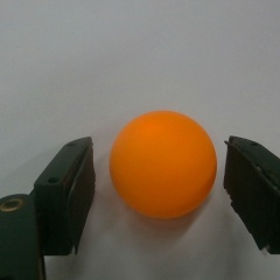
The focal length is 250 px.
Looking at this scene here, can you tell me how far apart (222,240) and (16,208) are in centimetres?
8.0

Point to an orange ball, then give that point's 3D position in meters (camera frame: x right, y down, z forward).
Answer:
[162,164], at (0.007, 0.007, 0.079)

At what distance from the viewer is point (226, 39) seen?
0.178m

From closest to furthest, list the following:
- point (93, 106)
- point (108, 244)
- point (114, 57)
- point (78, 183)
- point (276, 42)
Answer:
point (78, 183) < point (108, 244) < point (93, 106) < point (114, 57) < point (276, 42)

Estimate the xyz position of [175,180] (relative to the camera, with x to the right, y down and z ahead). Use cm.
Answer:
(1.1, 1.3, 7.9)

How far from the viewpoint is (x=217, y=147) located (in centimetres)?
12.7

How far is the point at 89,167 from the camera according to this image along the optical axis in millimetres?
85

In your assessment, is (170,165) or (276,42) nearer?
(170,165)

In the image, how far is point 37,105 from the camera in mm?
123

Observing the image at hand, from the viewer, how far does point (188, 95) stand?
0.143 meters

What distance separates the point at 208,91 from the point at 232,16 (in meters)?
0.088

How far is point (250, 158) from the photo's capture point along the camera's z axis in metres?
0.079

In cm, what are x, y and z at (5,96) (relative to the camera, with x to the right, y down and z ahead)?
(-6.7, -2.2, 12.3)

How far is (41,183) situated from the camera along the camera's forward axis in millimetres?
63

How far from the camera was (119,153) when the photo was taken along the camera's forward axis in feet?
0.280

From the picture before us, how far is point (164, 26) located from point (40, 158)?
0.124m

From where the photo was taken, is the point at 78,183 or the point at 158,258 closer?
the point at 78,183

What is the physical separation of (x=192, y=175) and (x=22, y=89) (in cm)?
9.7
